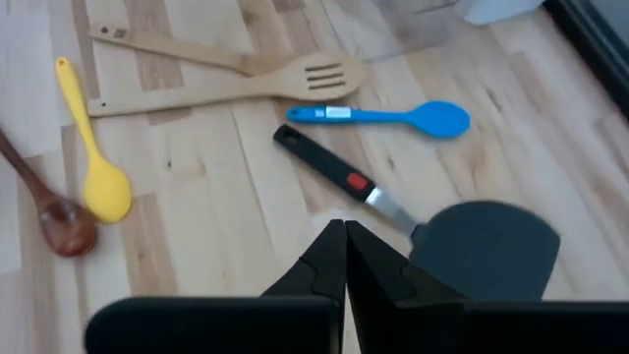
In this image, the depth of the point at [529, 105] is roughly 15.1 in.
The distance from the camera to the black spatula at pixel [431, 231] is 12.3 in.
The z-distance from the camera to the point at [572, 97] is 15.4 in.
